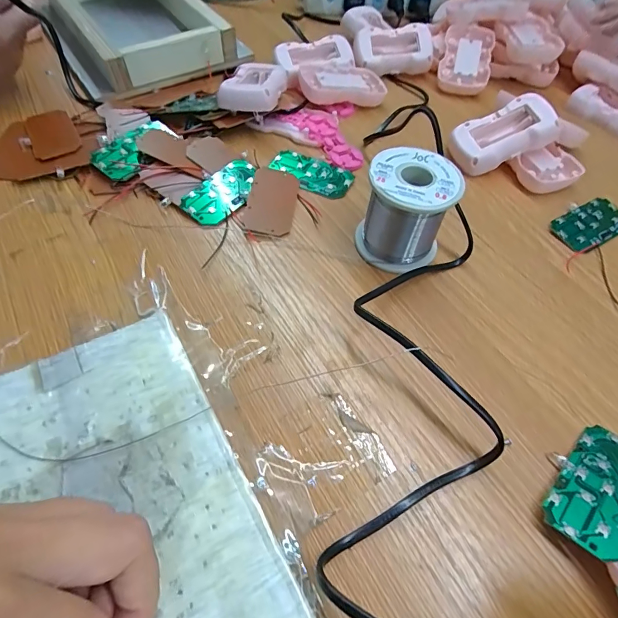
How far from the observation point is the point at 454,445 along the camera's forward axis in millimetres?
233

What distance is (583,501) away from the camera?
0.684 ft

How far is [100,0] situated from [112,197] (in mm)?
389

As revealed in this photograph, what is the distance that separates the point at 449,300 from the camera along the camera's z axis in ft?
0.945

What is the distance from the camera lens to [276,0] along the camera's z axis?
576 mm

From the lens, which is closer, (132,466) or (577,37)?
(132,466)

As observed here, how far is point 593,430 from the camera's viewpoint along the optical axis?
0.238 meters

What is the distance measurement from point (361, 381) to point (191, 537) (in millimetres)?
122

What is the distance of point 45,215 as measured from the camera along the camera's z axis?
317 mm

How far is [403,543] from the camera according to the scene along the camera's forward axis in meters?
0.202

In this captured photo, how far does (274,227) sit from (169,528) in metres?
0.211

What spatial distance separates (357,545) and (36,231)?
30.6 cm

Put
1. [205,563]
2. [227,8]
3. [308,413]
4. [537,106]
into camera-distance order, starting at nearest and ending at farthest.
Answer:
[205,563] < [308,413] < [537,106] < [227,8]

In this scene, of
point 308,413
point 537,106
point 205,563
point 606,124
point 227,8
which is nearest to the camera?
point 205,563

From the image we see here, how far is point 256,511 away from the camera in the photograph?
201 mm

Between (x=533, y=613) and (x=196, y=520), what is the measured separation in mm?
163

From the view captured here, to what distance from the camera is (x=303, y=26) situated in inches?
21.66

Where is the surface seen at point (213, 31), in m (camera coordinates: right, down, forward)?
(-0.099, -0.289, 0.425)

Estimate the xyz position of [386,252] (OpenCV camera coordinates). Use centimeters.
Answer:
(5.7, -4.2, 30.4)

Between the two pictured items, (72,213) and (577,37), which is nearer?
(72,213)

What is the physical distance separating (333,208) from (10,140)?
290 millimetres

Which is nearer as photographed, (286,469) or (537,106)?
(286,469)

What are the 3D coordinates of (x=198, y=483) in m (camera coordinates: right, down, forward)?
(-0.056, 0.088, 0.207)
